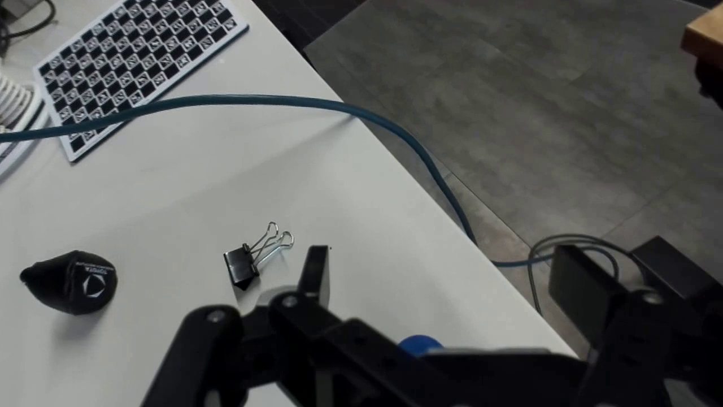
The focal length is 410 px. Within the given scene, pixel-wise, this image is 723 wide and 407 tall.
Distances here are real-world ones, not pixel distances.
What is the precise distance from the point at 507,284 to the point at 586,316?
0.116 meters

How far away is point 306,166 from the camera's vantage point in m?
0.381

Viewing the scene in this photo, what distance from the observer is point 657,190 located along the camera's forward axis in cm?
112.4

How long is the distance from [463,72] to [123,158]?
1.420 metres

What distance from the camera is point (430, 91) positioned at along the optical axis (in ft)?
5.530

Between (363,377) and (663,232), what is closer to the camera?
(363,377)

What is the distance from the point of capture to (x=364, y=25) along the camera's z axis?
213.4 centimetres

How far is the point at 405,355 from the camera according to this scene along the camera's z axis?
88mm

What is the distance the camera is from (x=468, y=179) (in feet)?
4.562

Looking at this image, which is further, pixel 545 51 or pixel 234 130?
pixel 545 51

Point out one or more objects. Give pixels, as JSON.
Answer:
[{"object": "teal cable", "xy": [271, 100]}]

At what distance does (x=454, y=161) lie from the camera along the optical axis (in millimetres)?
1454

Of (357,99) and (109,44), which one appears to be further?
(357,99)

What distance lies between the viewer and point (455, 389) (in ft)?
0.247

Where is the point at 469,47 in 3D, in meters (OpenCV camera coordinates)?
(0.436, -0.661, 1.725)

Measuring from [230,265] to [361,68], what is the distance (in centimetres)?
176.9

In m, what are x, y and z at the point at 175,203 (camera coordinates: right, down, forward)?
(-0.198, -0.003, 0.436)

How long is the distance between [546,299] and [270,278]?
940 millimetres
